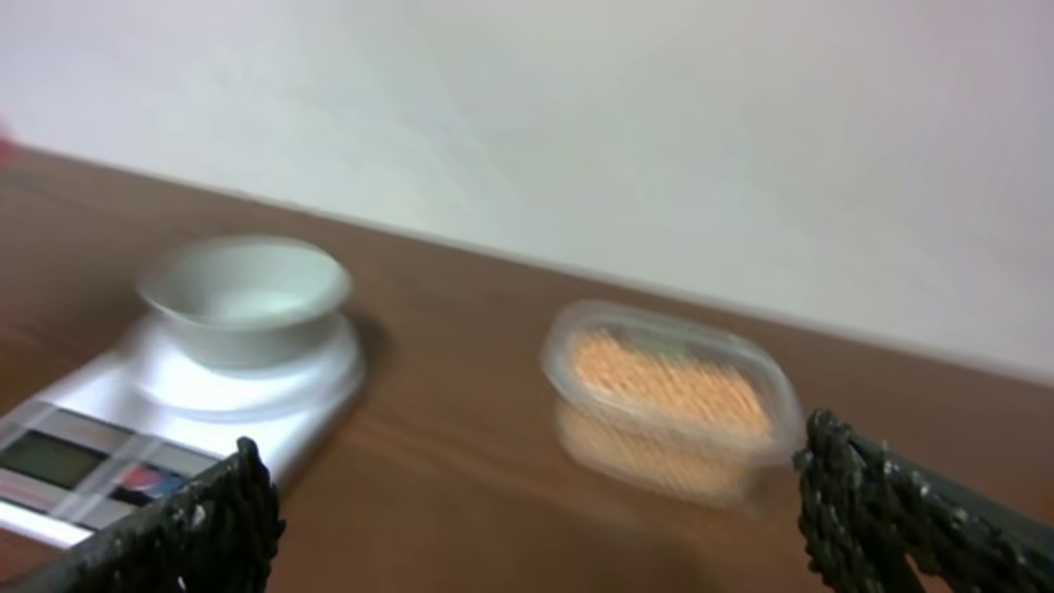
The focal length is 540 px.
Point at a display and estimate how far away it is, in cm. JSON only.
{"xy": [45, 458], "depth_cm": 29.0}
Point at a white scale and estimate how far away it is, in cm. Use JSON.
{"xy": [144, 417], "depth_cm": 32.0}
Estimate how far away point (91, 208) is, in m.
0.619
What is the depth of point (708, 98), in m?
0.529
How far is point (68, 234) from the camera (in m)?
0.555
